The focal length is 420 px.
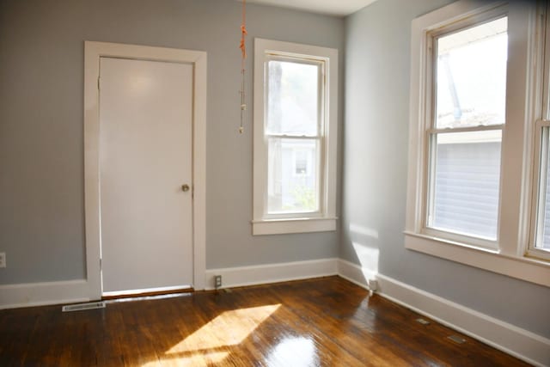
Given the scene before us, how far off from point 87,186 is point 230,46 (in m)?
1.79

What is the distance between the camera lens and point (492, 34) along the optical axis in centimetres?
283

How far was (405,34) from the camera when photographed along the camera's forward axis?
3529 millimetres

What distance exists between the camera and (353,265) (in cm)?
424

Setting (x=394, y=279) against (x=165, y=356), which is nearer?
(x=165, y=356)

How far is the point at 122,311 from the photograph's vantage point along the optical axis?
3.35m

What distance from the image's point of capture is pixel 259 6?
4012 millimetres

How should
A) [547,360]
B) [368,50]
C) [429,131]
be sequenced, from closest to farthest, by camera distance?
[547,360], [429,131], [368,50]

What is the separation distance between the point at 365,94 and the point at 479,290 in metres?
2.05

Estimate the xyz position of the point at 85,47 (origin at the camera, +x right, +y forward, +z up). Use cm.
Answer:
(-156, 346, 112)

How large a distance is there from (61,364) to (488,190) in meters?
2.91

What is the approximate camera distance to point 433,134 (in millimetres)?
3344

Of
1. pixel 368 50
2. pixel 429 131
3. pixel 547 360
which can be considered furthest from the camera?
pixel 368 50

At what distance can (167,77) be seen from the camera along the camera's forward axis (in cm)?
374

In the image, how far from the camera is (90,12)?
3473mm

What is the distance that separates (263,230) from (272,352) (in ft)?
5.18

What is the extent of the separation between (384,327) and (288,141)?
1986 mm

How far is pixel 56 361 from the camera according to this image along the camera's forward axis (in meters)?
2.50

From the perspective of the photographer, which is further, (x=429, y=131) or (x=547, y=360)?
(x=429, y=131)

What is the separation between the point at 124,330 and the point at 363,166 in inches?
99.9

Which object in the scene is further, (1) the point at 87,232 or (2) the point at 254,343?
(1) the point at 87,232

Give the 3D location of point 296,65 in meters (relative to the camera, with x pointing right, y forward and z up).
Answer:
(0.22, 4.25, 1.19)

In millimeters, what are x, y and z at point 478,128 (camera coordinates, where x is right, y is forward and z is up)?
(1411, 2922, 382)
